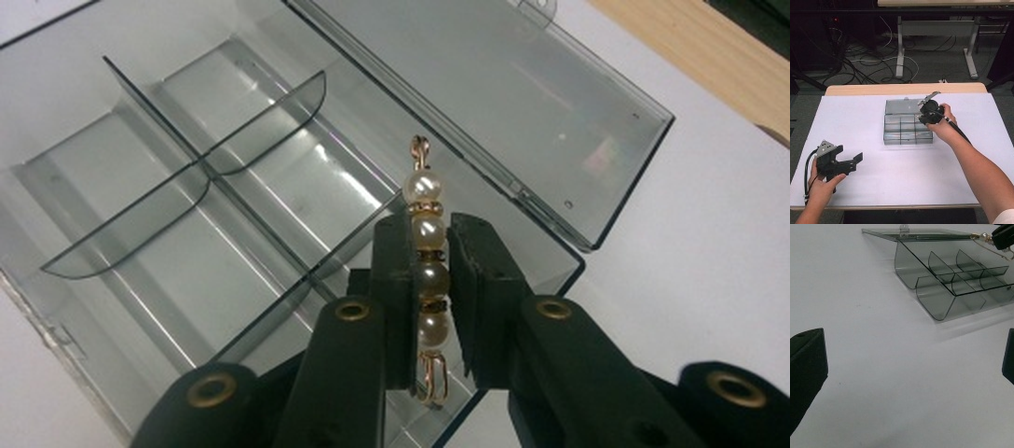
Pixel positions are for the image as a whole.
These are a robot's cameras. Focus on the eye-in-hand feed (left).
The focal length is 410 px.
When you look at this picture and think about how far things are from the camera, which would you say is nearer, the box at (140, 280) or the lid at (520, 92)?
the box
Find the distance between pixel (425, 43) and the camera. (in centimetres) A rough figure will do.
around 20 cm
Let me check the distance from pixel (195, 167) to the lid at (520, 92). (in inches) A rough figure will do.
around 6 in
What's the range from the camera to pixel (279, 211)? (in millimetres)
around 166 mm
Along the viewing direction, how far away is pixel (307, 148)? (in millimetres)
around 177 mm
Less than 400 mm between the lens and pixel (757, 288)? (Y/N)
Y
